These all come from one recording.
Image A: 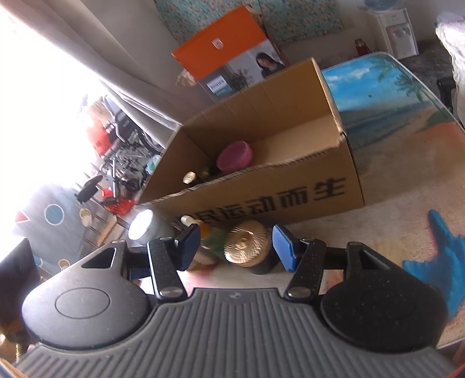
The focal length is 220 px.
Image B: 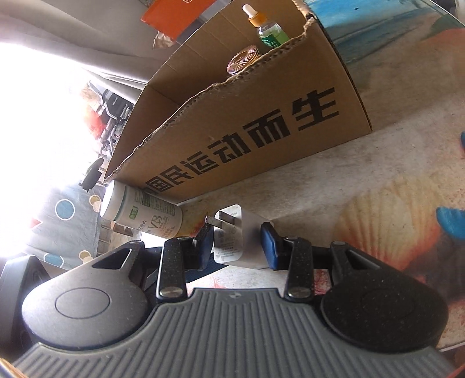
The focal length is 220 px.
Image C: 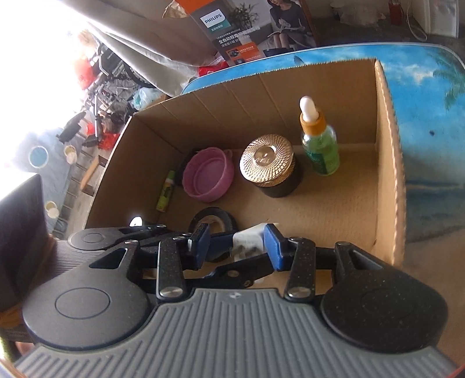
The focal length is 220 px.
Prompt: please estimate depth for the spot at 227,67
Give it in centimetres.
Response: roughly 113 cm

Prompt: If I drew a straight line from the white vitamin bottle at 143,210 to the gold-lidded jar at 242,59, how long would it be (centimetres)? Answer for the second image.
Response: roughly 24 cm

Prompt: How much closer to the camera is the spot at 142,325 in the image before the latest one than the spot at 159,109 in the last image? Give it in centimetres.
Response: 22 cm

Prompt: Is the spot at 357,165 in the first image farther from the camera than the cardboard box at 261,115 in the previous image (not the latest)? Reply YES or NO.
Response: YES

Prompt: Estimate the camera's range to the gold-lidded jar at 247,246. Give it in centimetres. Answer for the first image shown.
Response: roughly 24 cm

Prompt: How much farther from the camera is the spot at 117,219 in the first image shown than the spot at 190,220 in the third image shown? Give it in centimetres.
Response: 124 cm

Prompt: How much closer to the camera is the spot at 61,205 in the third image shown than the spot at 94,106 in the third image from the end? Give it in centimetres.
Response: 35 cm

